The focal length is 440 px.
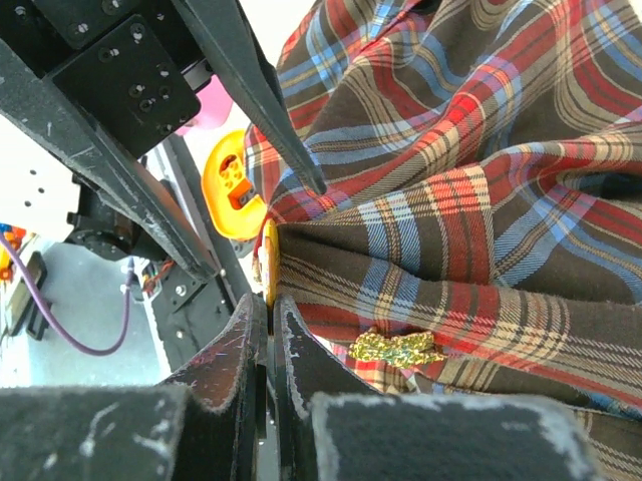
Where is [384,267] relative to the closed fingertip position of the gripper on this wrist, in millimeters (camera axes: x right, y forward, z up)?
(42, 24, 11)

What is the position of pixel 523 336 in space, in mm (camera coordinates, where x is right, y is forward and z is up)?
(76, 170, -36)

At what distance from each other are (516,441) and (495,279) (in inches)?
6.80

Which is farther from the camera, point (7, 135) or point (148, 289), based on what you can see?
point (148, 289)

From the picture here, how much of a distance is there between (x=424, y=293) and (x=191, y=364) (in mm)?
107

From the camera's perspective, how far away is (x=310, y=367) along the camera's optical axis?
8.5cm

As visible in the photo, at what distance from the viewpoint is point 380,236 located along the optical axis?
0.573ft

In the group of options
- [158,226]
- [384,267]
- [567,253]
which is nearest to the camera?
[158,226]

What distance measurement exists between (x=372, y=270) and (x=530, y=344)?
66 mm

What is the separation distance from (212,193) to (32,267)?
50.9 centimetres

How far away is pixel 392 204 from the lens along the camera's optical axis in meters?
0.182

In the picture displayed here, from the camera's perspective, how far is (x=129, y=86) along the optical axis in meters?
0.166

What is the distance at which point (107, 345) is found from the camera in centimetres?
60.2

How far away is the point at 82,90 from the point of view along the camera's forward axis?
6.13 inches

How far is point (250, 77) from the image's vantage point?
13.5 centimetres

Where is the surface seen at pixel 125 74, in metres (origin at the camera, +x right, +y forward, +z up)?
(-0.076, 0.162, 0.064)

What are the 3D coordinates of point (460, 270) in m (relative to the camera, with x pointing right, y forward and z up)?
(0.057, 0.185, -0.012)

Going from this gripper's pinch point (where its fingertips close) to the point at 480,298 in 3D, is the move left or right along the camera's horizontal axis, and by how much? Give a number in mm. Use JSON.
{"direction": "right", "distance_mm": 78}

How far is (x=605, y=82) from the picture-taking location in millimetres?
288

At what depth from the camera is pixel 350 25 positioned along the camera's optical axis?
0.378 m

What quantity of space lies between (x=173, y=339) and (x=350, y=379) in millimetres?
490

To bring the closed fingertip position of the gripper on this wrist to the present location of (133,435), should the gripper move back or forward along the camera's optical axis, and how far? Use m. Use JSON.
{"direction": "back", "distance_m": 0.118}

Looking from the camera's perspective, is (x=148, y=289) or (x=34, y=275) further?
(x=34, y=275)

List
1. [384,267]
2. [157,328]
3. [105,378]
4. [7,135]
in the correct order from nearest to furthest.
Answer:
[384,267] → [7,135] → [157,328] → [105,378]

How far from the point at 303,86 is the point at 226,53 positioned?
26.6cm

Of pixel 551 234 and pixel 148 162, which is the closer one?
pixel 551 234

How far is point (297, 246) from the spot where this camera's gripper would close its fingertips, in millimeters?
28
